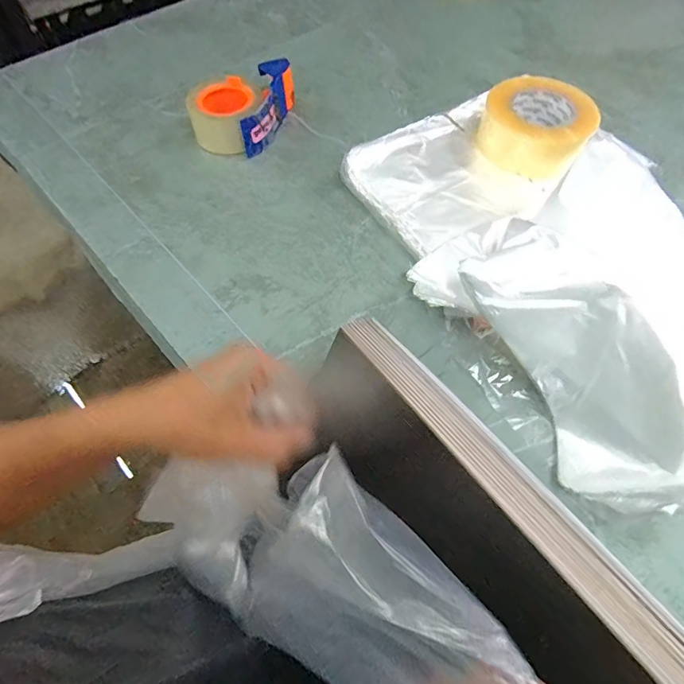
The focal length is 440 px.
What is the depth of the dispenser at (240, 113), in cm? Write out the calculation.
Edge pixels: (193, 130), (294, 93)
Actual size ≈ 14.9 cm
Apparent size = sqrt((294 - 193)^2 + (130 - 93)^2) = 108 px
Depth = focal length * actual size / apparent size = 440 * 14.9 / 108 = 60.7 cm
